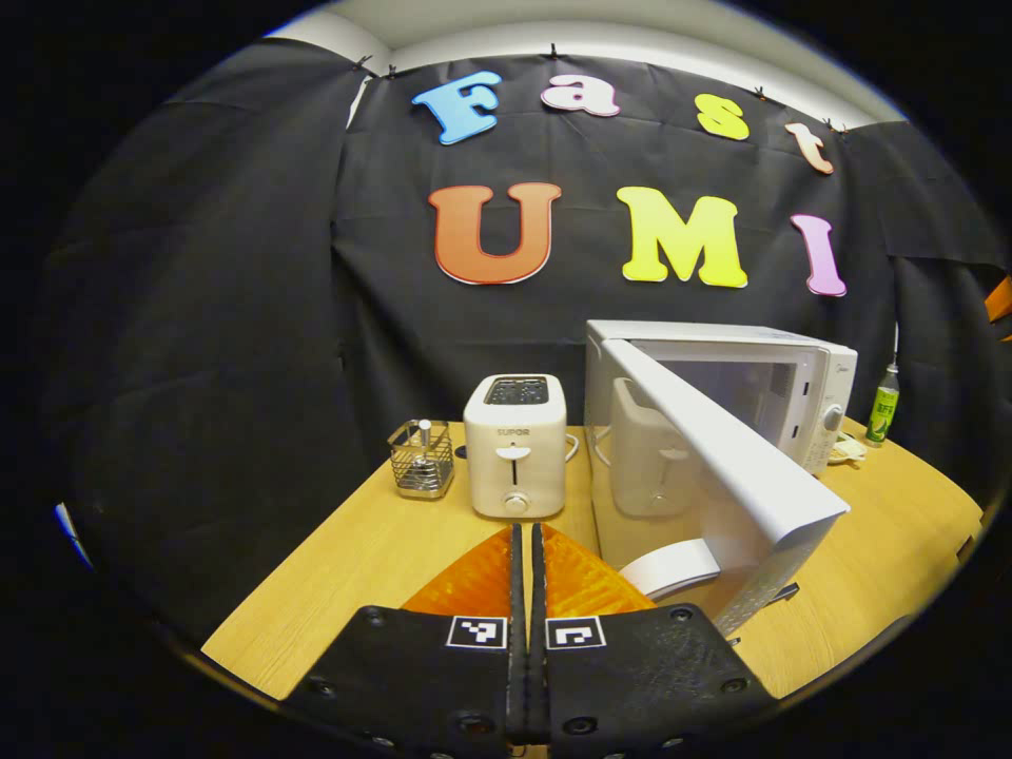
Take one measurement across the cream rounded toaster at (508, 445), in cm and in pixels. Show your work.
Real size: about 10.9 cm
Opposite edges: (467, 447), (566, 444)
Apparent size = sqrt((566 - 467)^2 + (447 - 444)^2) = 99 px
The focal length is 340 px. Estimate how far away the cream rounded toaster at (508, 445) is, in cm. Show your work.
Depth = focal length * real size / apparent size = 340 * 10.9 / 99 = 37.4 cm
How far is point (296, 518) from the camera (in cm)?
56.4
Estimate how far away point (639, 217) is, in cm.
67.9
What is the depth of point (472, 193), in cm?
65.1
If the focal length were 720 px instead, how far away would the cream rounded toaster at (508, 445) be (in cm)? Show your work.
Depth = focal length * real size / apparent size = 720 * 10.9 / 99 = 79.3 cm
